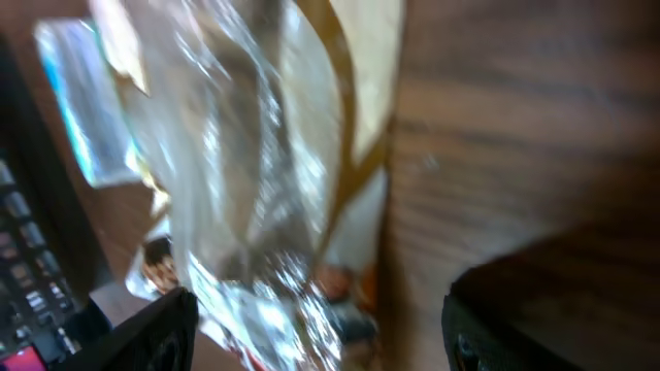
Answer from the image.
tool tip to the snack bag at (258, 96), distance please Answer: Something like 60 mm.
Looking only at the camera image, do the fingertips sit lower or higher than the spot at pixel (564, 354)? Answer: The fingertips are higher in the camera image.
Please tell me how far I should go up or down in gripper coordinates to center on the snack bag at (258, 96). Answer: You'd move 56 mm up.
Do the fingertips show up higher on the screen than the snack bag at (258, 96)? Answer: No.
